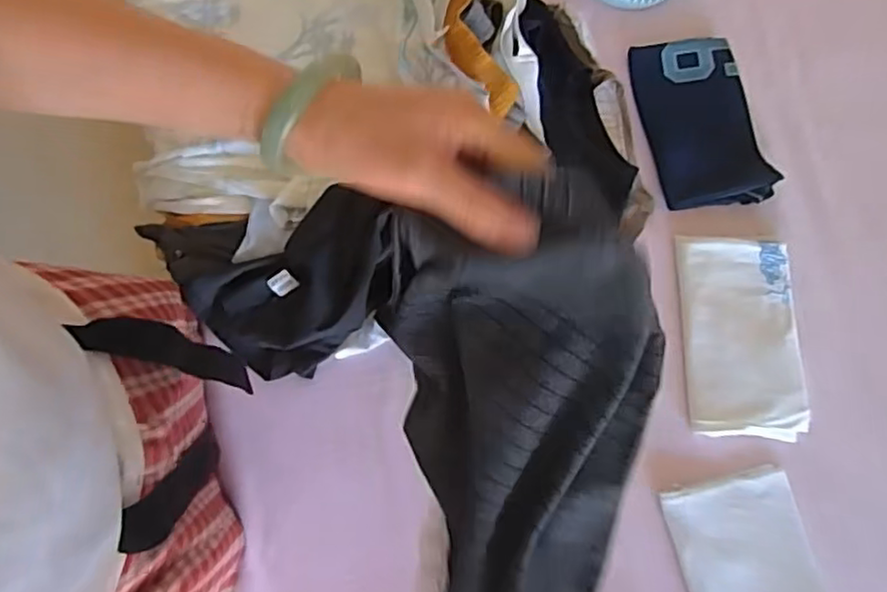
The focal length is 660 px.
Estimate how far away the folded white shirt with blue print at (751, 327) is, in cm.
82.8
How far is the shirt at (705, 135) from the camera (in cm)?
90.1
